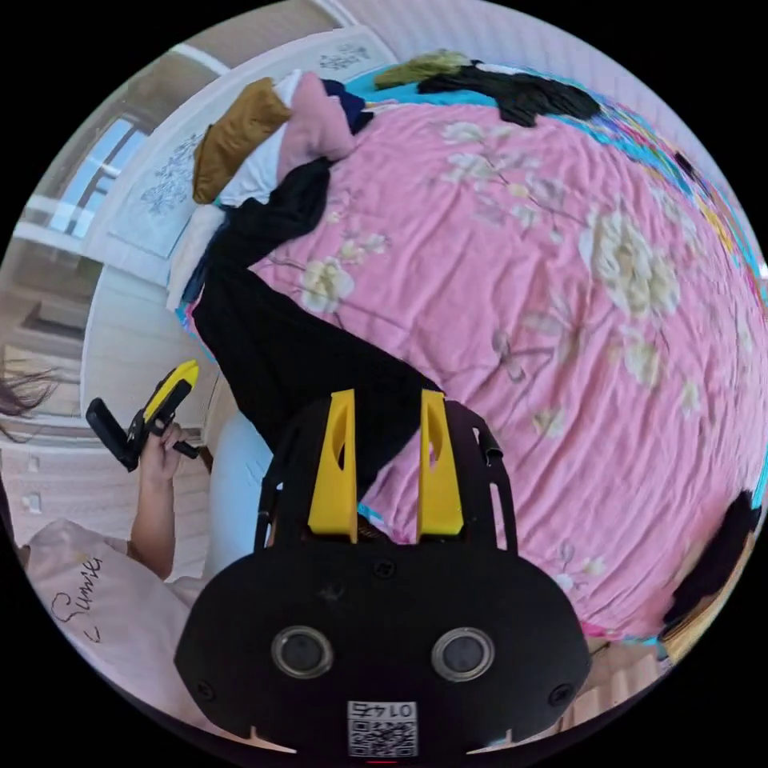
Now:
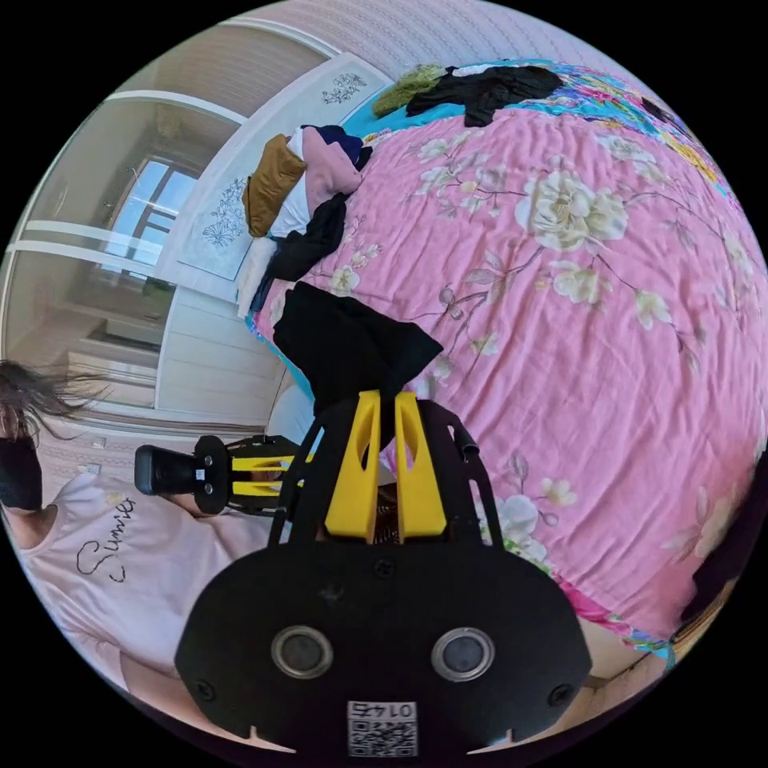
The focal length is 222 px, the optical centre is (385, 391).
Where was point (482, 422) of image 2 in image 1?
[537, 512]
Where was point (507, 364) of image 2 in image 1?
[572, 449]
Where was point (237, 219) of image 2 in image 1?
[183, 182]
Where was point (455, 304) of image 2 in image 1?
[512, 357]
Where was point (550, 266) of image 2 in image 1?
[620, 331]
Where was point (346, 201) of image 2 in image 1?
[331, 168]
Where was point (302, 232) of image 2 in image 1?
[263, 201]
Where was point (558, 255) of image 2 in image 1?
[628, 320]
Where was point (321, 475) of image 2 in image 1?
on the gripper
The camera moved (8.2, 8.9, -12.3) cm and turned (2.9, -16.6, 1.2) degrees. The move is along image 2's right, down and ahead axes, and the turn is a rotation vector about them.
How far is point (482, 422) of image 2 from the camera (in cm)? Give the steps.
In image 1: (537, 512)
Lens distortion: too large to triangulate
Estimated depth ≈ 23.4 cm
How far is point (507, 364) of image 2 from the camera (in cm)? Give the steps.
In image 1: (572, 449)
Lens distortion: too large to triangulate
Estimated depth ≈ 22.6 cm
